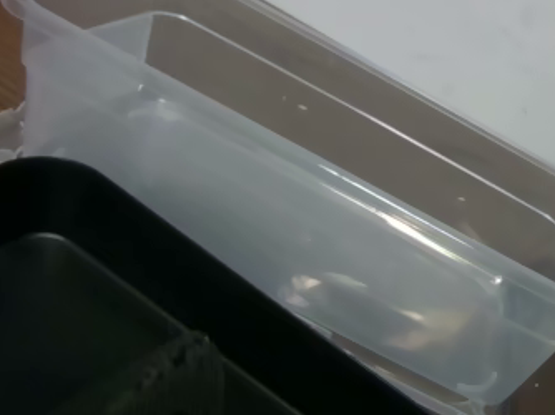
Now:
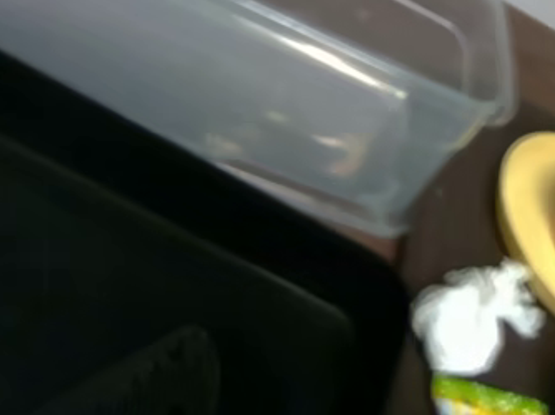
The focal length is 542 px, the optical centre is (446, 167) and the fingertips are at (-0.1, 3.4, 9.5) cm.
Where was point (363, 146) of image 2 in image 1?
[457, 329]
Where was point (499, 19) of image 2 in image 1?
out of view
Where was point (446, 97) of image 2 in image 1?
[547, 289]
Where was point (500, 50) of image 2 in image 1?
out of view
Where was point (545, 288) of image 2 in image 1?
out of view
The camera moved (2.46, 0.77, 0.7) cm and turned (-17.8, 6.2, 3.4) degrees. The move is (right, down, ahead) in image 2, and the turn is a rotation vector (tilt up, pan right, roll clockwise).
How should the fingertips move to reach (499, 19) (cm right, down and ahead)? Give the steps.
In image 1: out of view, so can't triangulate
Estimated depth ~ 32.4 cm
Right of the camera = (x - centre x) * depth / focal length = (499 - 446) * 32.4 / 542 = 3.2 cm
Down from the camera = (y - centre y) * depth / focal length = (19 - 167) * 32.4 / 542 = -8.8 cm
From the fingertips = (right, down, depth) - fingertips = (3.2, -8.8, 32.4) - (-0.1, 3.4, 9.5) = (3.3, -12.2, 22.9) cm
If I closed now, would that point be between the fingertips? no
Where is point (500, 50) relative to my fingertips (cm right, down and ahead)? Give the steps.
In image 1: out of view, so can't triangulate
Estimated depth ~ 29.6 cm
Right of the camera = (x - centre x) * depth / focal length = (500 - 446) * 29.6 / 542 = 2.9 cm
Down from the camera = (y - centre y) * depth / focal length = (50 - 167) * 29.6 / 542 = -6.4 cm
From the fingertips = (right, down, depth) - fingertips = (2.9, -6.4, 29.6) - (-0.1, 3.4, 9.5) = (3.0, -9.8, 20.1) cm
If I closed now, would that point be between the fingertips? no
